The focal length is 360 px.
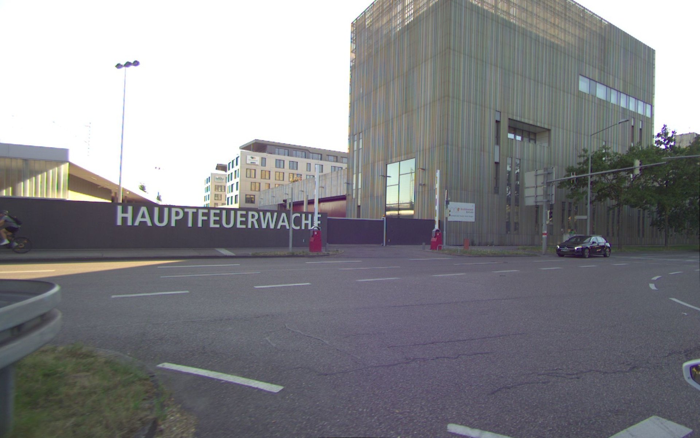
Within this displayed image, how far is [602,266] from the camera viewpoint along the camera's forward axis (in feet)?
49.8

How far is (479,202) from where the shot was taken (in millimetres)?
33984

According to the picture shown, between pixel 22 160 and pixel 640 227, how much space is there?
6593 centimetres

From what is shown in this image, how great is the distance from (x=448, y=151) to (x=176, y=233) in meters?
22.8

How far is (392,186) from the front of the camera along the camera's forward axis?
39932 mm

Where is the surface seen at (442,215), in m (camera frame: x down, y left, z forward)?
(-0.40, -6.56, 26.27)

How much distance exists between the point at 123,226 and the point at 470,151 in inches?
1096

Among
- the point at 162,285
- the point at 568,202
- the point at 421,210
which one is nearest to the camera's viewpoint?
the point at 162,285

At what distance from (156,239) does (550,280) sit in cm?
1958

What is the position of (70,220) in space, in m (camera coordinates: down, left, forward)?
(-0.05, 14.45, 18.37)

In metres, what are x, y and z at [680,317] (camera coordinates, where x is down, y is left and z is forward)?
(1.61, -5.73, 6.27)

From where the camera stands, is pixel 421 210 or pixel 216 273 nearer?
pixel 216 273

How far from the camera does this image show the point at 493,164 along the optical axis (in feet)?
116

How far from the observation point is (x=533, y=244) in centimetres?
3101

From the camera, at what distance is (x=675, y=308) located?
6998 mm

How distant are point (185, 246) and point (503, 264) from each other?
1713cm

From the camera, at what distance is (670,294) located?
853 cm

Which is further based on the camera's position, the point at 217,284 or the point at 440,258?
the point at 440,258

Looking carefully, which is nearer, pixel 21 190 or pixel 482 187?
pixel 21 190

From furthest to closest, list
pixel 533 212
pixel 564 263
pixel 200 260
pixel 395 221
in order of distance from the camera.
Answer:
1. pixel 533 212
2. pixel 395 221
3. pixel 564 263
4. pixel 200 260

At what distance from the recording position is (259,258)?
657 inches

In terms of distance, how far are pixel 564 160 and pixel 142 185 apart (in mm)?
75959

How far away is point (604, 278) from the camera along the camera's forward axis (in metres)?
11.2
